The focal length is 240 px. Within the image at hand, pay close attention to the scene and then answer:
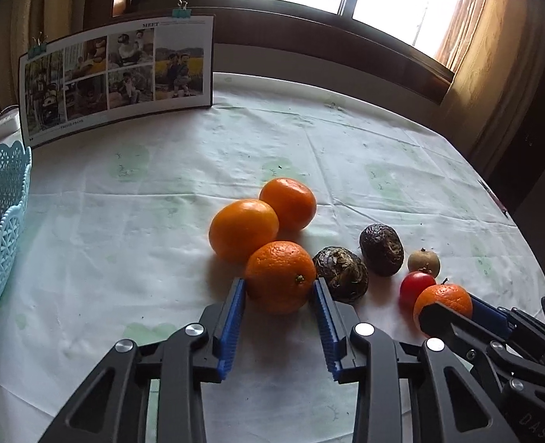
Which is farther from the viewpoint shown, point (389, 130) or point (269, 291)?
point (389, 130)

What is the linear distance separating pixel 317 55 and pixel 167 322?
2.409ft

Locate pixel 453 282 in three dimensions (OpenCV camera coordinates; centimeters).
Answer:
(16.8, 5.6, 16.9)

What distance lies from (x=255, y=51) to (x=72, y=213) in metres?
0.628

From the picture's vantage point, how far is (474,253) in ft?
0.674

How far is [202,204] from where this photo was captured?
177 mm

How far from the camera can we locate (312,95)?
1.260 ft

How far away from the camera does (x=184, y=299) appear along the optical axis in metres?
0.125

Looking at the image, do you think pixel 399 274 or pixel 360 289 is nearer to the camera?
pixel 360 289

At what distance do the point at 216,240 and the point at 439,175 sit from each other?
361mm

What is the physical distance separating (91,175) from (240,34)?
58.5 centimetres

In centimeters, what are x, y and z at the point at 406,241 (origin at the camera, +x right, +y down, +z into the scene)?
(12.3, 1.8, 19.3)

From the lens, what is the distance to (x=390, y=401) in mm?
42

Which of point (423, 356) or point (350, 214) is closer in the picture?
point (423, 356)

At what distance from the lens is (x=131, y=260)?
5.24 inches

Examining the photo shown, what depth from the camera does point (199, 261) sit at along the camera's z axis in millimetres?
144

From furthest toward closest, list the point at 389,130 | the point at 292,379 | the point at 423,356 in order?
the point at 389,130 → the point at 292,379 → the point at 423,356

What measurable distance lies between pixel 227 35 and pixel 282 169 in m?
0.561

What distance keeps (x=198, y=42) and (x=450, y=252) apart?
1.307ft

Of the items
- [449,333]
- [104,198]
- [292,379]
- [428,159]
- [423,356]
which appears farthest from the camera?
[428,159]

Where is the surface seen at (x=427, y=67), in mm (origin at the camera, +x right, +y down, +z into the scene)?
(576, -580, 612)

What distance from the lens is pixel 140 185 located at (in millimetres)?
179

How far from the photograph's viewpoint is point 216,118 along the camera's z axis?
280 mm
